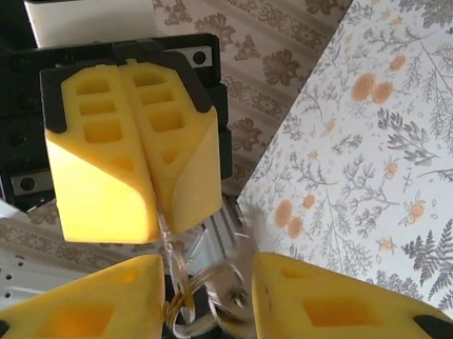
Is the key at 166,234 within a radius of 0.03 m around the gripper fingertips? yes
